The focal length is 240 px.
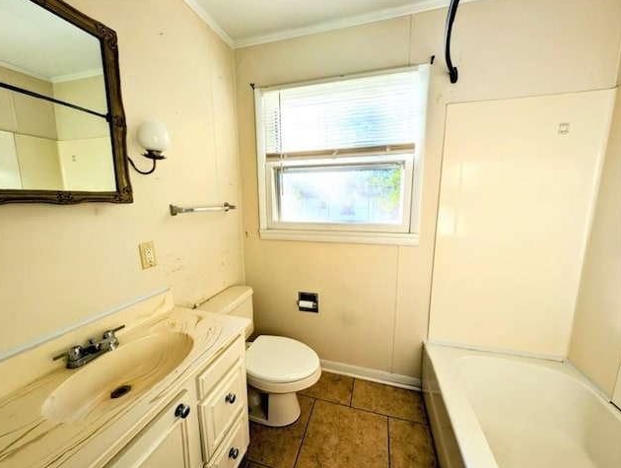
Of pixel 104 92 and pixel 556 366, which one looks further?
pixel 556 366

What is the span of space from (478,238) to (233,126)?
5.86 ft

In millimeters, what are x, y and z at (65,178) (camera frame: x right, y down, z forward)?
(-824, -186, 805)

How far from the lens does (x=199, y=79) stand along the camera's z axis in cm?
141

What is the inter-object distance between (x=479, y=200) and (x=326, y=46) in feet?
4.44

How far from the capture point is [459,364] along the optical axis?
1.46m

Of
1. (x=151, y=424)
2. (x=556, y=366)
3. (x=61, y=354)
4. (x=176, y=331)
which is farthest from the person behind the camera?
(x=556, y=366)

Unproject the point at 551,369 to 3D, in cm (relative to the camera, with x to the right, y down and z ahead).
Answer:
(136, 77, 138)

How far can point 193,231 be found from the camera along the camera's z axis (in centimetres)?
140

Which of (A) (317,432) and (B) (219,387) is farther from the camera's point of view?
(A) (317,432)

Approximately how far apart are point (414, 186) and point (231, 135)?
130 centimetres

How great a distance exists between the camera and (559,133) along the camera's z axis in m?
1.29

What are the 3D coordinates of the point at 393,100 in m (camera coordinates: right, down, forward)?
(0.52, -0.83, 1.50)

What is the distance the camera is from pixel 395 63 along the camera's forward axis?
1.46m

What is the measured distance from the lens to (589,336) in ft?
4.23

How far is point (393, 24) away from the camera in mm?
1428

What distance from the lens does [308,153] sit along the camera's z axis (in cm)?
168

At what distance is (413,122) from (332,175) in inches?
23.1

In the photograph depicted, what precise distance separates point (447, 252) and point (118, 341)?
1751 millimetres

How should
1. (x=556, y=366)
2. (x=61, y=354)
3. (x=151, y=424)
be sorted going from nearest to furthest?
(x=151, y=424) < (x=61, y=354) < (x=556, y=366)

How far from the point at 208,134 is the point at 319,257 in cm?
109

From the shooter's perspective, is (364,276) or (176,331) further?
(364,276)

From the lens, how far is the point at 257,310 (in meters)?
1.96
